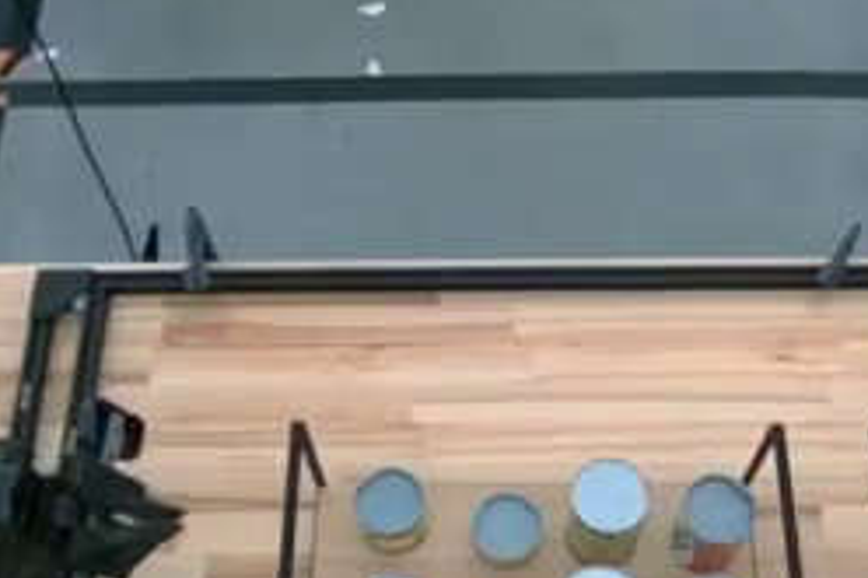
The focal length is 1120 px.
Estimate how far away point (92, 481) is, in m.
0.792
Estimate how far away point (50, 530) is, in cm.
79.3
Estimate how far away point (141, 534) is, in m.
0.778
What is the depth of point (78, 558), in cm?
77.5
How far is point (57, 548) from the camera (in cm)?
78.5
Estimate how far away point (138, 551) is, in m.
0.800
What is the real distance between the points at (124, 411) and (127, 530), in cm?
10.7
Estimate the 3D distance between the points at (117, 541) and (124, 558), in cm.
3.3
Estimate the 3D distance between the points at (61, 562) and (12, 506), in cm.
5.3
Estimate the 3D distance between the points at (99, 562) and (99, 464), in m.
0.070
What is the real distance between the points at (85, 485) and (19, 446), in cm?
5.2
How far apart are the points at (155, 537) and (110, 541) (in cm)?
3.1
